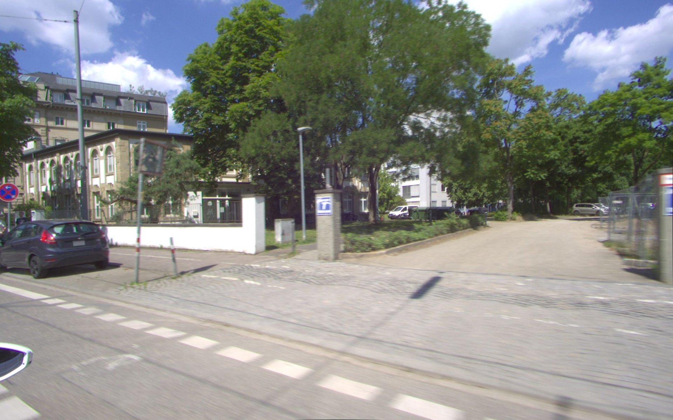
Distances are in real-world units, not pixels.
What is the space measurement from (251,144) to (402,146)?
827 cm

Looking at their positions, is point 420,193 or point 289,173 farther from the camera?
point 420,193

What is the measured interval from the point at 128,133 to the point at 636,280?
103 ft

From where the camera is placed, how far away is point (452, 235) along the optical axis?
16995 millimetres

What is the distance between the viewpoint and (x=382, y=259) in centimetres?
973

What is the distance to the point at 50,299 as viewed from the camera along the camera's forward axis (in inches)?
258

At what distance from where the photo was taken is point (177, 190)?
22.7 meters

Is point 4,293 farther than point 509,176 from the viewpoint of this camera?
No

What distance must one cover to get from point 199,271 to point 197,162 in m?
17.1

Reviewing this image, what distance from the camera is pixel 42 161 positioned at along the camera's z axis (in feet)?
117

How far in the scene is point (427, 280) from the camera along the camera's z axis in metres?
7.29

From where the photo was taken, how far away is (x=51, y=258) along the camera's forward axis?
8.48 metres

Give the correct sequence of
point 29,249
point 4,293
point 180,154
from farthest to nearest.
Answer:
point 180,154 → point 29,249 → point 4,293

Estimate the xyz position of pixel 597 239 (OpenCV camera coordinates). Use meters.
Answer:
(12.52, 1.07, 16.53)

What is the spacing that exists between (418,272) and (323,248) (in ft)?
9.50

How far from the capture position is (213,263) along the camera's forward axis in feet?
33.1

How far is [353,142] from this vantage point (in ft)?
51.6

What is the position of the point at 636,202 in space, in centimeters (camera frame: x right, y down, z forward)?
(877, -38, 1007)

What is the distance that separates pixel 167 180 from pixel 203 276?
17.3 meters

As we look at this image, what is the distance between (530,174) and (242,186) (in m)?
25.4

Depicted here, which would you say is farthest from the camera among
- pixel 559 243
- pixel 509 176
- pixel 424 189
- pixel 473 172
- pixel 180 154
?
pixel 424 189

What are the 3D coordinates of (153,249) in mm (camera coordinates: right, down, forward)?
(-7432, 1293, 13903)
